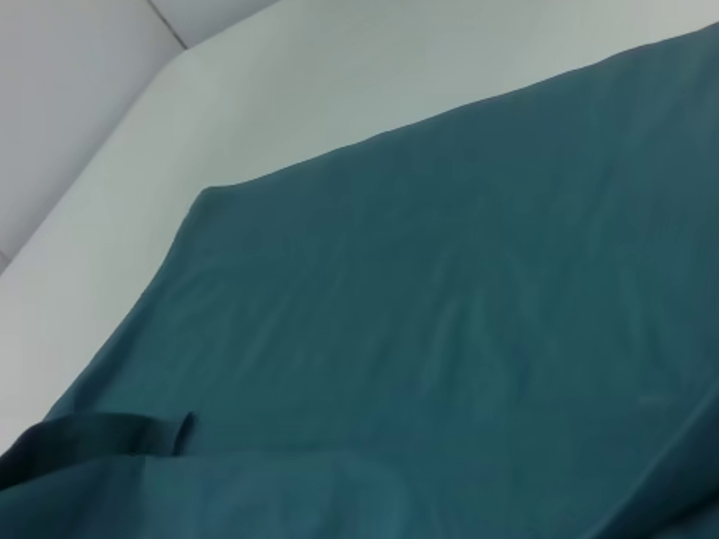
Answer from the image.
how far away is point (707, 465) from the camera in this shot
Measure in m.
Somewhere near 0.314 m.
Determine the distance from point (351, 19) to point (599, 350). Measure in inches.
Somewhere around 22.6 in.
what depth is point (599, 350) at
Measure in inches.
Around 15.5 in.
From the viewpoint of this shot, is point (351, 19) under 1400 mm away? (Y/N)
Y
